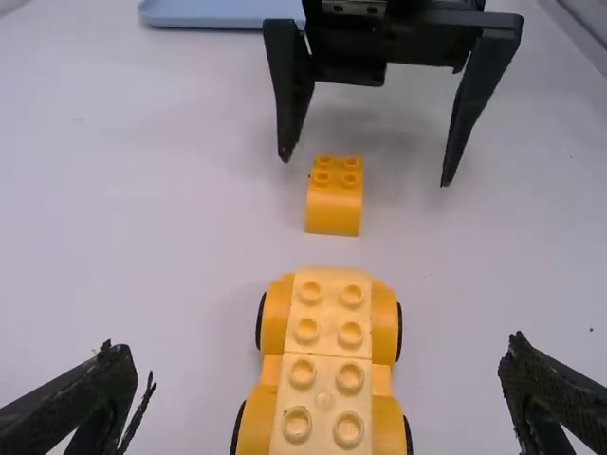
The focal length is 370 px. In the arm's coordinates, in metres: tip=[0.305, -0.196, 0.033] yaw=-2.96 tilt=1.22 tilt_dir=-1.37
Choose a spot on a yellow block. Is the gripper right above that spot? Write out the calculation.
Yellow block: pixel (334, 204)
Going straight down, the gripper lands at: (319, 408)
Gap right in the picture ≈ 0.009 m
Gap up in the picture ≈ 0.115 m
Picture right, in the arm's axes = (cos(yaw), sin(yaw)) = (cos(-2.96), sin(-2.96)) = (-0.984, -0.181)
Picture up, in the arm's axes = (-sin(yaw), cos(yaw)) = (0.181, -0.984)
Move = gap right × picture right + gap up × picture up = 0.009 × (-0.984, -0.181) + 0.115 × (0.181, -0.984) = (0.012, -0.115) m
New position = tip + move = (0.305, -0.196) + (0.012, -0.115) = (0.317, -0.311) m
Distance to move = √(0.012² + (-0.115)²) = 0.116 m
Lined up (within 0.02 m)? 0.116 ≥ 0.02, so no
